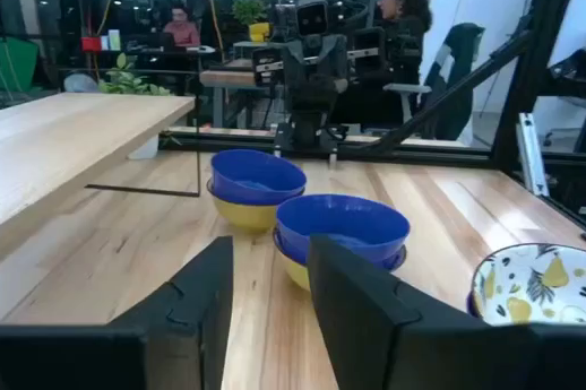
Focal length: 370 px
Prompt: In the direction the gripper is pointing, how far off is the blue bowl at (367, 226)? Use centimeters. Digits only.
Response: 23.8

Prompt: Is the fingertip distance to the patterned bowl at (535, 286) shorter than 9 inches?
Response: Nope.

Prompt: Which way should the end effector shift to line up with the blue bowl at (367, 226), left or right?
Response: right

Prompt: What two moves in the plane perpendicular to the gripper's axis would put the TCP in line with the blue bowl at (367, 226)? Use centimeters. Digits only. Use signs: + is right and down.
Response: (11.7, 10.5)

